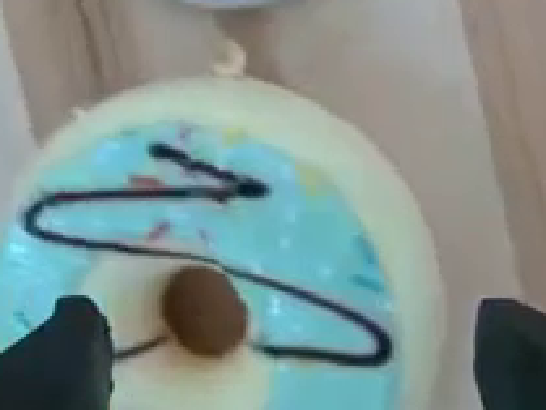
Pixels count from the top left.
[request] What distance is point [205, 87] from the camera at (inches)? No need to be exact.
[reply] 5 in.
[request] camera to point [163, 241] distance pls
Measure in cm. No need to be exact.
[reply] 14 cm.
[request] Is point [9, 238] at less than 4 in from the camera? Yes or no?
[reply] No.
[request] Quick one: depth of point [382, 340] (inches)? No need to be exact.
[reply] 5 in.
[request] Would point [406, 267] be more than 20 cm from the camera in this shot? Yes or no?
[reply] No.
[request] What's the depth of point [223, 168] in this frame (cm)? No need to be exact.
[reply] 13 cm.
